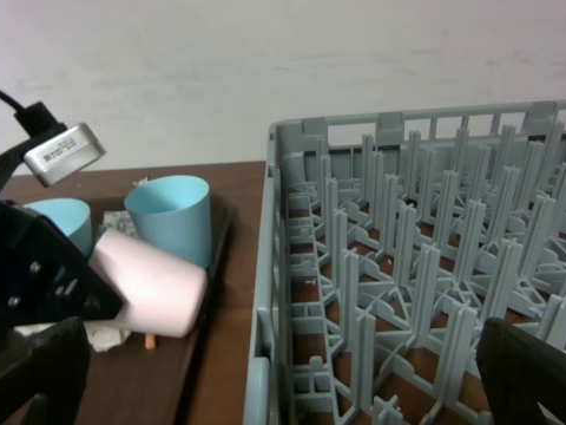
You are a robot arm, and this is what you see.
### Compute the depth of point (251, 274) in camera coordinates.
15.1 in

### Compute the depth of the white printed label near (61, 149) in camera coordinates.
9.2 in

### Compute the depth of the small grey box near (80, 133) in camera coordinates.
9.4 in

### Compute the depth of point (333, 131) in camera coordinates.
19.9 in

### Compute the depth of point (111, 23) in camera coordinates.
21.0 in

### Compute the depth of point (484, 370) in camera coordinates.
3.4 in

